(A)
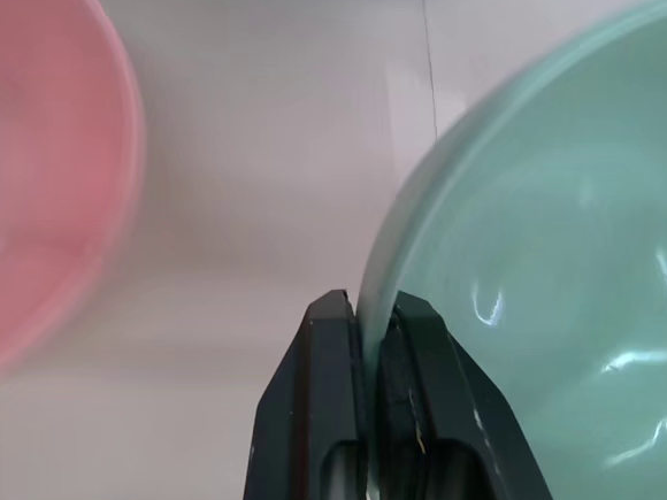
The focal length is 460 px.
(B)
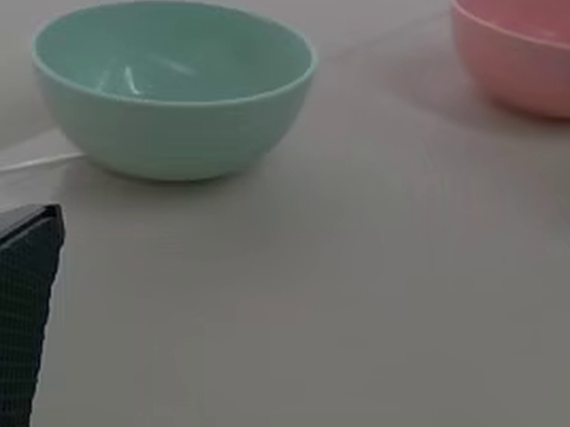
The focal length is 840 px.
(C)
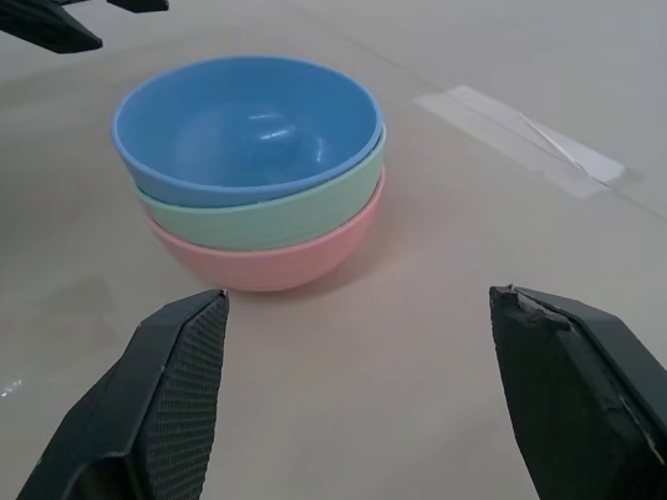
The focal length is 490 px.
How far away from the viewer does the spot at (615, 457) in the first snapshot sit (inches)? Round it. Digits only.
5
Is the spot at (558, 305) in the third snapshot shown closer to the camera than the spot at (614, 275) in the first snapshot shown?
yes
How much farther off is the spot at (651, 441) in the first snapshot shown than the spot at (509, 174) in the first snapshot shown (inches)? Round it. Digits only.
1
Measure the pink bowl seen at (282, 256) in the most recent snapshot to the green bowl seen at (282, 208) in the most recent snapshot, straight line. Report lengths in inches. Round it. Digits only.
1
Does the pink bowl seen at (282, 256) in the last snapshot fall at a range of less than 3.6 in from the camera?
no
